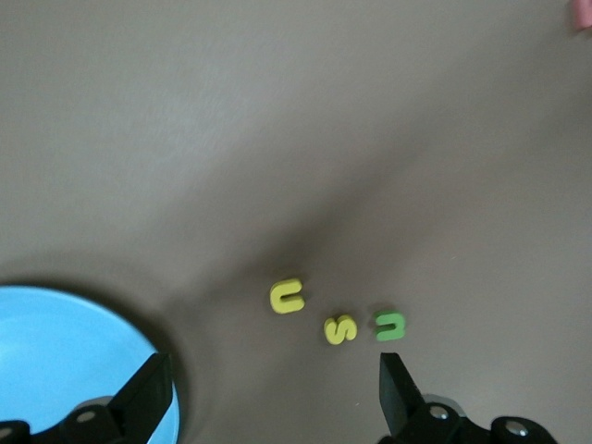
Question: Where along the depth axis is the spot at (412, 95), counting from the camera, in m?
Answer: 0.263 m

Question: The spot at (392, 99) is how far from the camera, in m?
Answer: 0.261 m

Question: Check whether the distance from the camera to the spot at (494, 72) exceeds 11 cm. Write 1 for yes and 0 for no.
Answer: 1

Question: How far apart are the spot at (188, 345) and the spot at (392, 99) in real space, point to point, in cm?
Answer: 23.9 cm

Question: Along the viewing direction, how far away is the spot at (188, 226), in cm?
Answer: 25.5 cm

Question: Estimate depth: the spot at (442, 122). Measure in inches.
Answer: 10.6 in

